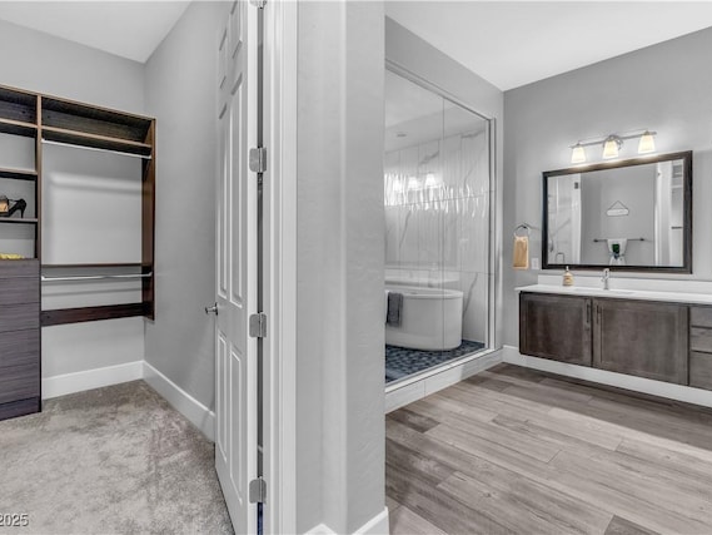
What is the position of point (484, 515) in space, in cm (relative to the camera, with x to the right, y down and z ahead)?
(57, 109, 166)

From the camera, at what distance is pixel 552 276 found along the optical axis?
368 centimetres

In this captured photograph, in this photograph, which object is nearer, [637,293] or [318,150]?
[318,150]

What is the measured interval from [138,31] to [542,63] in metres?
3.36

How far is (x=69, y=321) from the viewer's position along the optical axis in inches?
116

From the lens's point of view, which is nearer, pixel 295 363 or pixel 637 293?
pixel 295 363

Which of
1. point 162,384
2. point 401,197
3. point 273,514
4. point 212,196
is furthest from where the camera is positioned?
point 401,197

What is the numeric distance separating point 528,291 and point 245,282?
2810 millimetres

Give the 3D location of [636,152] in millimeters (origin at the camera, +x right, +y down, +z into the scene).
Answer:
(2395, -983, 3216)

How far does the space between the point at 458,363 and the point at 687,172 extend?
2.38 meters

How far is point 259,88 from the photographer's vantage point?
1.40 metres

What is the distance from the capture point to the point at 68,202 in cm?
305

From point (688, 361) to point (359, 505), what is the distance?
253cm

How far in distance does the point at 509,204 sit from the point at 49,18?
13.7 feet

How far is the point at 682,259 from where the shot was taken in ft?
9.78

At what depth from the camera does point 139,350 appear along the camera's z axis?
339cm

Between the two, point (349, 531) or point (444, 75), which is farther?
point (444, 75)

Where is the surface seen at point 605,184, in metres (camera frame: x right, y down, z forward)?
(2.24, -0.74, 3.38)

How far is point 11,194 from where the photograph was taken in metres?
2.80

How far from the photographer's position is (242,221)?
1444 mm

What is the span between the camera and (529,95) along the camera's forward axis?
12.5 feet

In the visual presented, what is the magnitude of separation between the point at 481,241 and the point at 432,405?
184cm

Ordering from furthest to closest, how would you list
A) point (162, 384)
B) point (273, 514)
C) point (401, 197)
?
point (401, 197)
point (162, 384)
point (273, 514)
